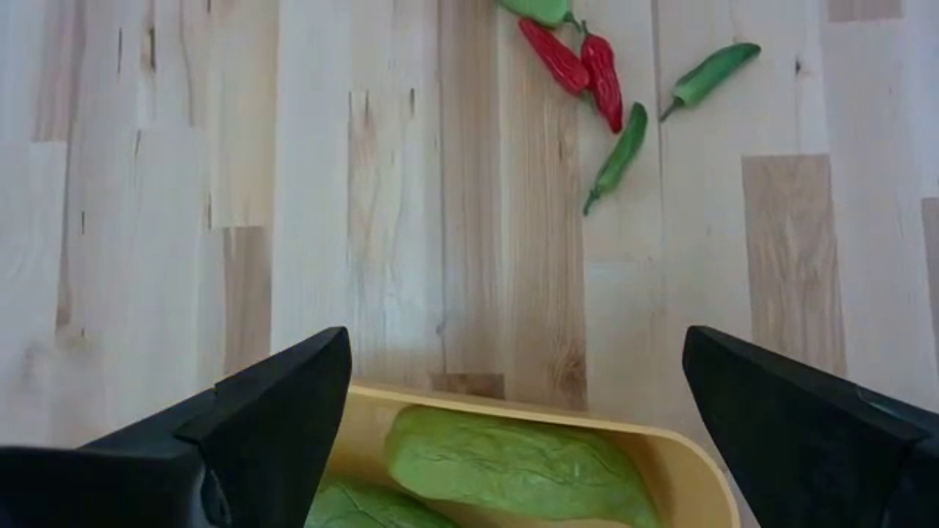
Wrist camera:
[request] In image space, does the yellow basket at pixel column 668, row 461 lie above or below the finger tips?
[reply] below
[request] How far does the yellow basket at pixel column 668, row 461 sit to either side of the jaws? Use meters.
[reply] right: 0.075
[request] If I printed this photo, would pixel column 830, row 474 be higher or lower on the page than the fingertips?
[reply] lower
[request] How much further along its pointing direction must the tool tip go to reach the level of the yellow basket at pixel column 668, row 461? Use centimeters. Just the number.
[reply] 7.1
